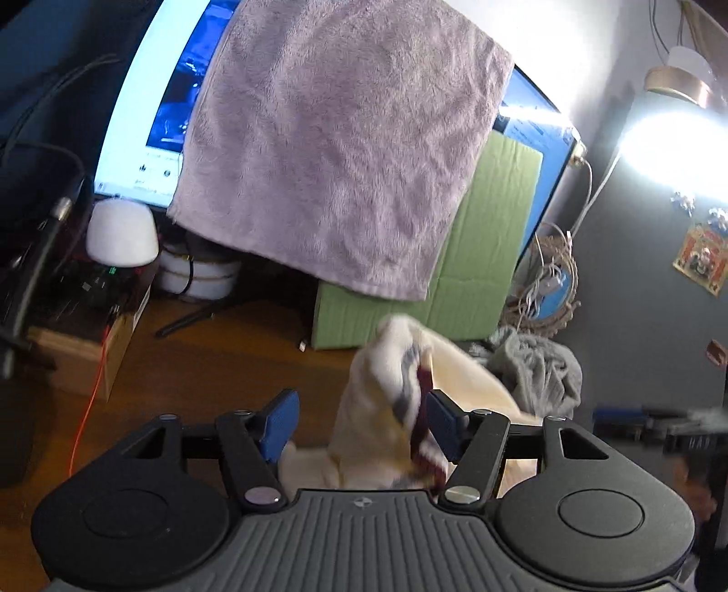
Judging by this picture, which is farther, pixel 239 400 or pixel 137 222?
pixel 239 400

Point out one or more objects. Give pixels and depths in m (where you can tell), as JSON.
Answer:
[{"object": "garment", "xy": [382, 401]}, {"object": "box", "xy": [86, 345], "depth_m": 0.177}, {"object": "white dome", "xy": [122, 232], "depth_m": 0.201}]

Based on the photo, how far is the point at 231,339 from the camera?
34.4cm

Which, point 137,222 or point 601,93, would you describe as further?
point 601,93

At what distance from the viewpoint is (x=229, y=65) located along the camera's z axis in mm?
227

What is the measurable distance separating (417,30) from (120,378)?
0.445 m

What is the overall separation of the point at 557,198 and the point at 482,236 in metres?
0.326

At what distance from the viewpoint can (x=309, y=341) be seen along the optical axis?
40.5 centimetres

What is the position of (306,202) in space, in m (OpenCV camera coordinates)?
(-0.056, -0.112, 0.316)

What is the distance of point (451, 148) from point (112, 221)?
1.125 ft

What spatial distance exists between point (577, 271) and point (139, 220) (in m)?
0.667

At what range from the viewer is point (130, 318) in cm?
25.1

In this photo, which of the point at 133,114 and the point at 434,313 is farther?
the point at 434,313

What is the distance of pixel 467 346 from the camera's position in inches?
19.29

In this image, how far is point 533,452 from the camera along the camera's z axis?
0.280ft

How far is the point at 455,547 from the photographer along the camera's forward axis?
47 mm

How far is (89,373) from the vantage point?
0.599 ft

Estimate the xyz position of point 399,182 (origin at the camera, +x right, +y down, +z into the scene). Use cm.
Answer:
(3.8, -14.2, 33.7)
